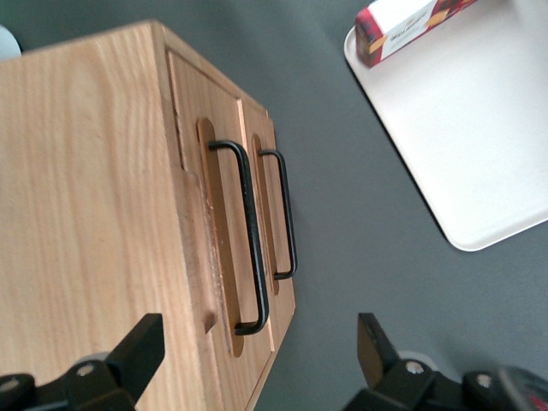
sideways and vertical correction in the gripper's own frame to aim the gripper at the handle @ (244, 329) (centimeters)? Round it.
2 cm to the left, 7 cm down
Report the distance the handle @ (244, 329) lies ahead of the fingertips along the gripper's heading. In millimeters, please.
121 mm
